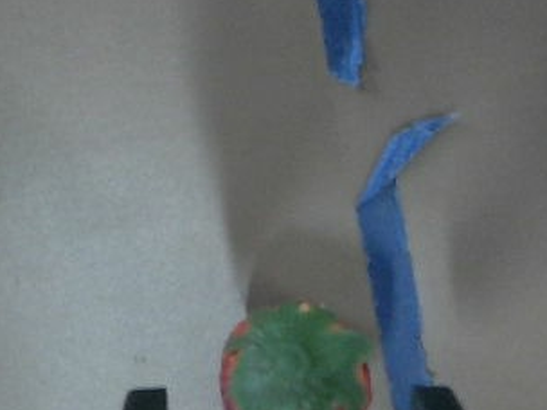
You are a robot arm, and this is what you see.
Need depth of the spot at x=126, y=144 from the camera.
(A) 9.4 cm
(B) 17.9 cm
B
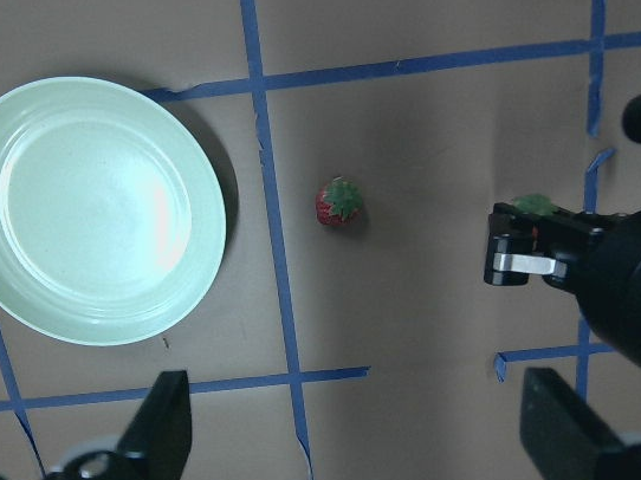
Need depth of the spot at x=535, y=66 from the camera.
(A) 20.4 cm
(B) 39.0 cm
B
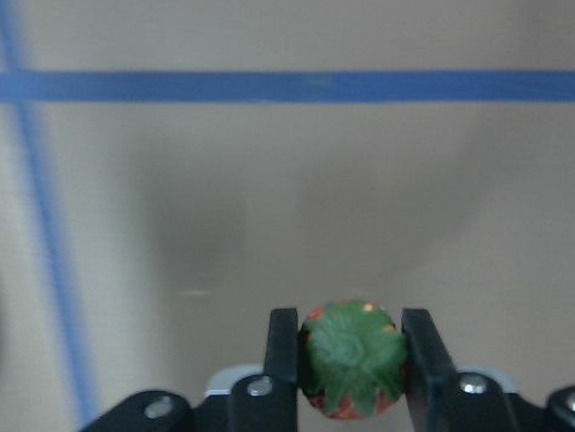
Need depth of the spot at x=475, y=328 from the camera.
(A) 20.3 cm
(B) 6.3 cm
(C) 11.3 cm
A
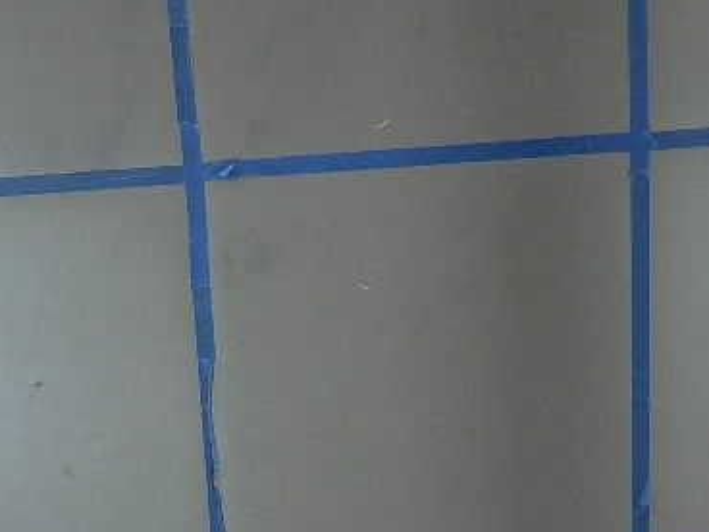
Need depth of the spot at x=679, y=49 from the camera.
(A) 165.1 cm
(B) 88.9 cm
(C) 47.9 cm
C
